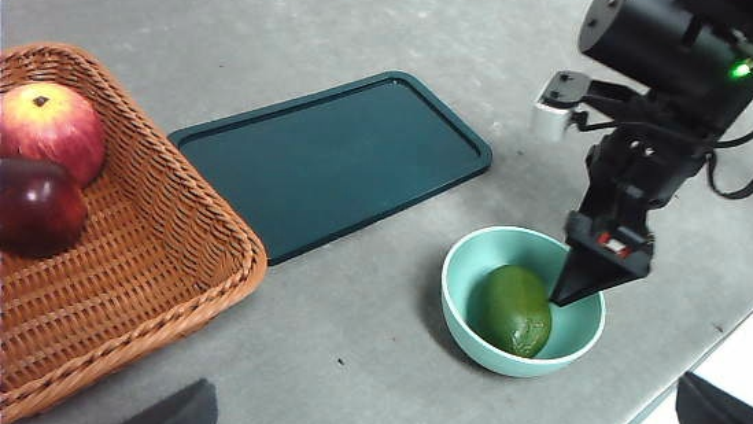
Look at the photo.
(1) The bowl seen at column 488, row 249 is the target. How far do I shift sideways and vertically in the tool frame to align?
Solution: 3.0 cm right, 10.3 cm down
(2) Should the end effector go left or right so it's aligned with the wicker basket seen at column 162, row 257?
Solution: left
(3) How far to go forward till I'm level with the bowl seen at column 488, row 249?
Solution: 34.7 cm
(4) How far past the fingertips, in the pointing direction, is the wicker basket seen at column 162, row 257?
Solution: 31.1 cm
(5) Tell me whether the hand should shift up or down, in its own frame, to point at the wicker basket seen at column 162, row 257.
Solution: down
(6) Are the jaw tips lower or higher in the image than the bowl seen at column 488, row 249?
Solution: lower
